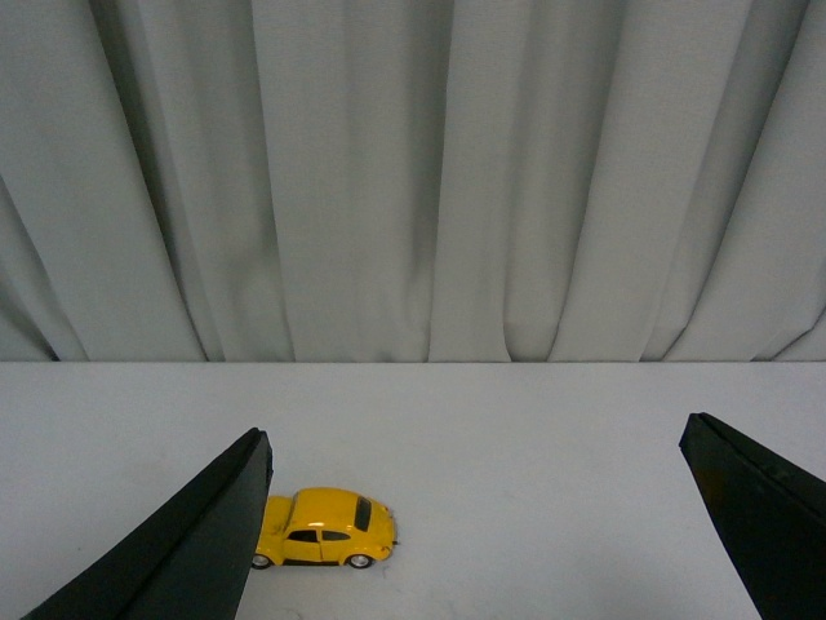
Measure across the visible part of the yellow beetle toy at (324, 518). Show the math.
Actual size ≈ 4.9 cm
Edges: (324, 488), (324, 563)
Size in pixels = 563 - 488 = 75 px
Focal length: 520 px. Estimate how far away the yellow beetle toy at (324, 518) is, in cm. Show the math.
Distance from the camera = focal length × actual size / size in pixels = 520 × 4.9 / 75 = 34.0 cm
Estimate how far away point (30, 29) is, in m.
0.378
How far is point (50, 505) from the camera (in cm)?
42.2
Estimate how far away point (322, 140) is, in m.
0.423
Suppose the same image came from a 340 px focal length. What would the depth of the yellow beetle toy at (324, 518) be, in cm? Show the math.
Distance from the camera = focal length × actual size / size in pixels = 340 × 4.9 / 75 = 22.2 cm
